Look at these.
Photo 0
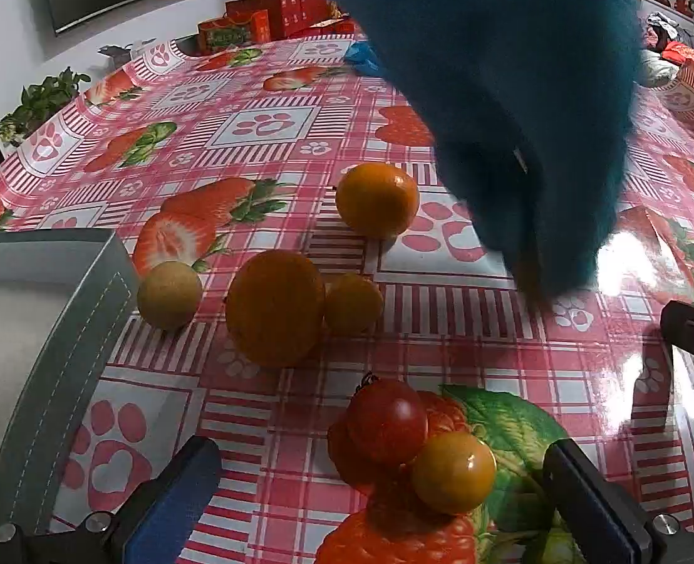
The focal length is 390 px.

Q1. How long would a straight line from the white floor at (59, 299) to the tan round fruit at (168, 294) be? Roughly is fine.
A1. roughly 89 millimeters

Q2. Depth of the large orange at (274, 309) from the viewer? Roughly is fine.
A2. roughly 112 millimeters

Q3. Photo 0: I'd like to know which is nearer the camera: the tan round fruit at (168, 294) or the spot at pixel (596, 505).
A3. the spot at pixel (596, 505)

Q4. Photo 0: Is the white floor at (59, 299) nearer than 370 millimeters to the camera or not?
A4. yes

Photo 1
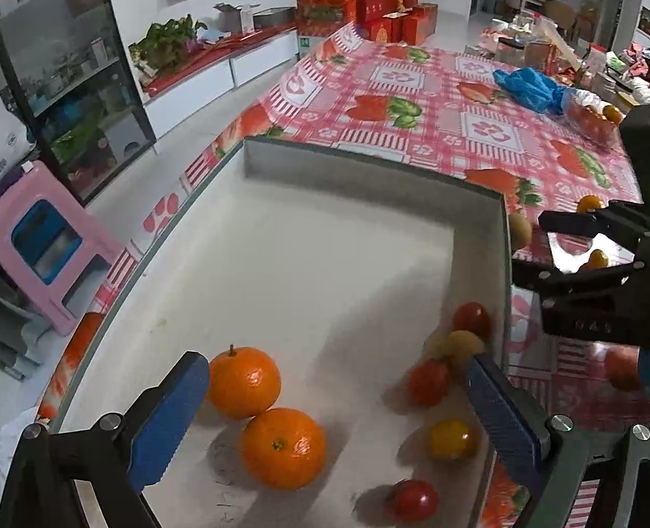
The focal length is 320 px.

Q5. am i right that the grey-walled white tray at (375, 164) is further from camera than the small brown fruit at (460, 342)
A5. yes

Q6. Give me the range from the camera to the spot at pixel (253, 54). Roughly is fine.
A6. roughly 1486 millimeters

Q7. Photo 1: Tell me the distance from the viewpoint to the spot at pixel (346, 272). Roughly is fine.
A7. roughly 205 millimeters

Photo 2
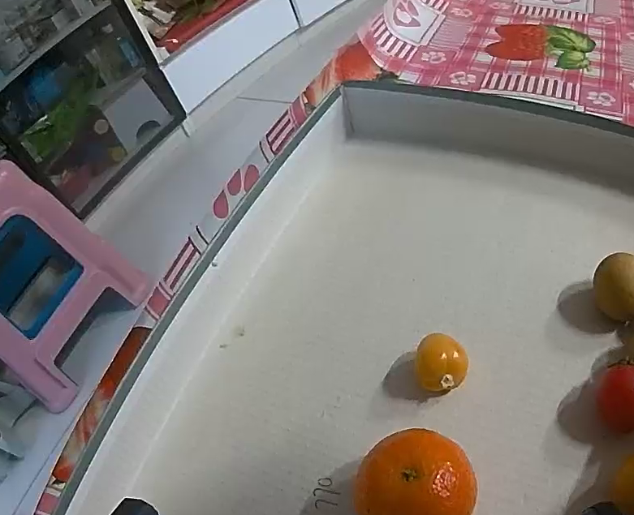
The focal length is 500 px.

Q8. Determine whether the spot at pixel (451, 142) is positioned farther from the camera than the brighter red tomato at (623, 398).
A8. yes

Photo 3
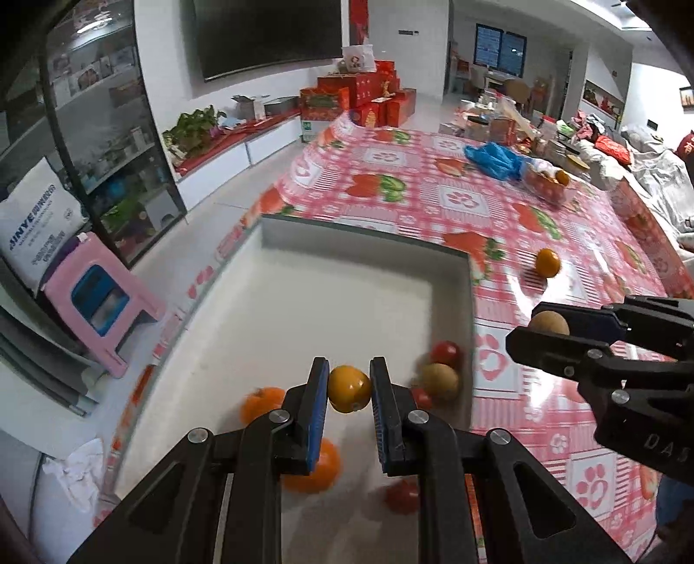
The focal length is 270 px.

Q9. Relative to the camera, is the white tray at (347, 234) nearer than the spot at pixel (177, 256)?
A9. yes

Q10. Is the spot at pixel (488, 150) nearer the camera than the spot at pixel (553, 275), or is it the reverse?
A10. the spot at pixel (553, 275)

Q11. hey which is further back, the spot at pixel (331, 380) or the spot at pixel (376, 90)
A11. the spot at pixel (376, 90)

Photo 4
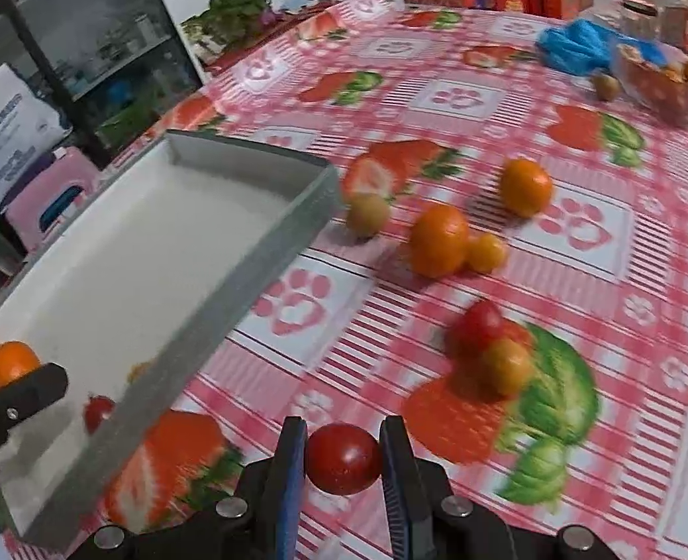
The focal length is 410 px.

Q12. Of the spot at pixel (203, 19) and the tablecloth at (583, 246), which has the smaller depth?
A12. the tablecloth at (583, 246)

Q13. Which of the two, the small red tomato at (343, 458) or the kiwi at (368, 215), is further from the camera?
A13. the kiwi

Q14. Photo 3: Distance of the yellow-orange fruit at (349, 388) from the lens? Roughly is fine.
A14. roughly 105 millimeters

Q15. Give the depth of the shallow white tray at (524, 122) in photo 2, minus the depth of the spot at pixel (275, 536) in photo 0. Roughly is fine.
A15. 151 millimeters

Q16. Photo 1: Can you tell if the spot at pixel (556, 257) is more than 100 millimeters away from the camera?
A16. yes

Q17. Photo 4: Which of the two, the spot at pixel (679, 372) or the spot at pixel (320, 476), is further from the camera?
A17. the spot at pixel (679, 372)

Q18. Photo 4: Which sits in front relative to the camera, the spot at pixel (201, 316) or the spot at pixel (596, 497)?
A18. the spot at pixel (596, 497)

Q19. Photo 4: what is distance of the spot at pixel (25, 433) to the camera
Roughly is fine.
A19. roughly 208 millimeters

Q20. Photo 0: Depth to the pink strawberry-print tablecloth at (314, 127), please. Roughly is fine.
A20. roughly 263 millimeters

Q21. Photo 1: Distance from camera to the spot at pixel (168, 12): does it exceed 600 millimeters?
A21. yes

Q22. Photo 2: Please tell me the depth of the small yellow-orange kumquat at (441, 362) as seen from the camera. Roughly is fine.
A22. roughly 175 millimeters

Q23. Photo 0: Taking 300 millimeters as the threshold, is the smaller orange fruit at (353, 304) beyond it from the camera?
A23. no

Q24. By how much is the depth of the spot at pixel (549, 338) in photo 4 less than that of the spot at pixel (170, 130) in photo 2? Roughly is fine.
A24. 1306 millimeters

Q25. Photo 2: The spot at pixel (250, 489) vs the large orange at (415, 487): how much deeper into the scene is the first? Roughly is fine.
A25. roughly 47 millimeters

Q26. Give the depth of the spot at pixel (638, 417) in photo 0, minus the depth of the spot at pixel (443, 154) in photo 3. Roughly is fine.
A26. -356 millimeters

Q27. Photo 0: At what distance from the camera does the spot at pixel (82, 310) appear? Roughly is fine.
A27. roughly 122 millimeters

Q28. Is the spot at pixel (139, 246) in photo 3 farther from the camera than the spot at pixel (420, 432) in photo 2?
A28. yes

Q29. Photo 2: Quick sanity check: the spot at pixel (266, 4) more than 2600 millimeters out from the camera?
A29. no

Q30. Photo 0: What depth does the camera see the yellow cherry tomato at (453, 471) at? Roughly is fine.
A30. roughly 85 millimeters

